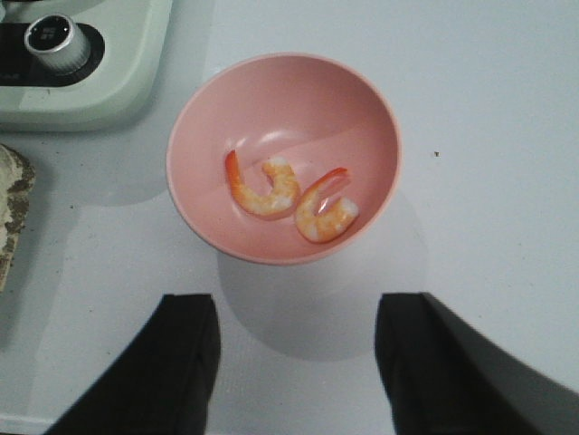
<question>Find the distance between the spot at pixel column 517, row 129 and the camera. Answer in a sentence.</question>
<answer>Looking through the camera, the spot at pixel column 517, row 129 is about 31.6 centimetres away.</answer>
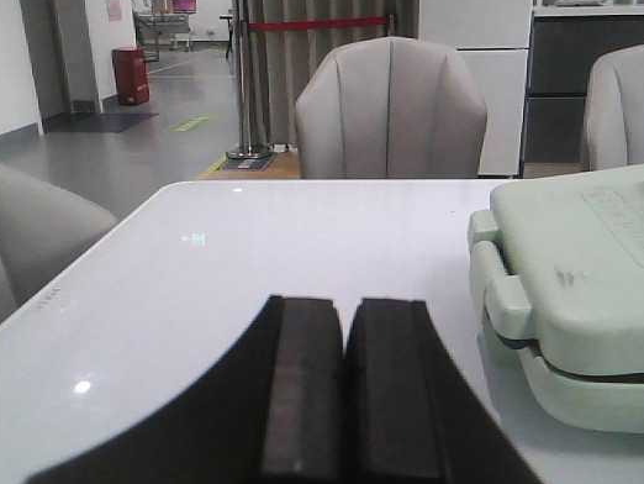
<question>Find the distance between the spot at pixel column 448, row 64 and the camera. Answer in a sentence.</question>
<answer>Looking through the camera, the spot at pixel column 448, row 64 is about 148.9 centimetres away.</answer>
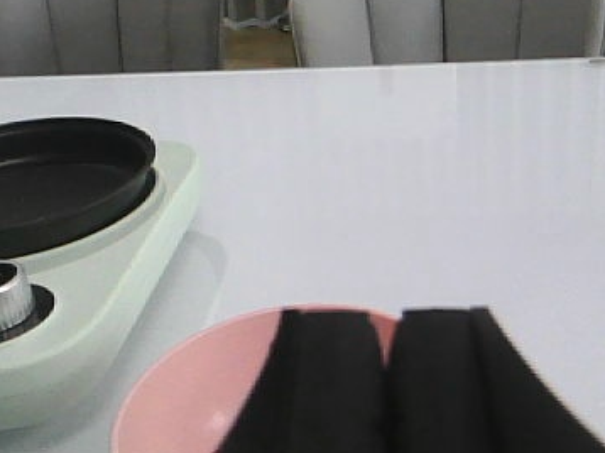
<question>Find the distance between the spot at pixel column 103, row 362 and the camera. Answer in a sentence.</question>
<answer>Looking through the camera, the spot at pixel column 103, row 362 is about 39.2 centimetres away.</answer>
